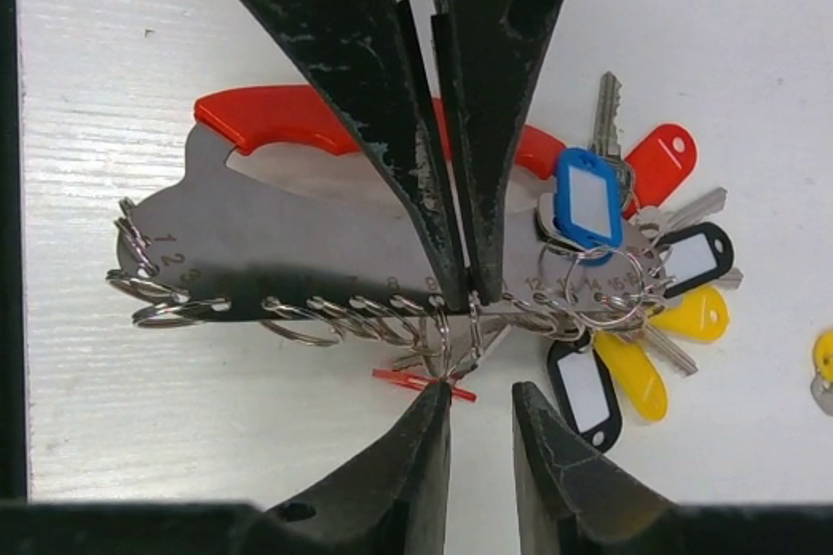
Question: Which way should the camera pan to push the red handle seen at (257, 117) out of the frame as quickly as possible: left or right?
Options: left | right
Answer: right

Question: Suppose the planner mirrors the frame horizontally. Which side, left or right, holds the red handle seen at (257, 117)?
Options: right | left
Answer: right

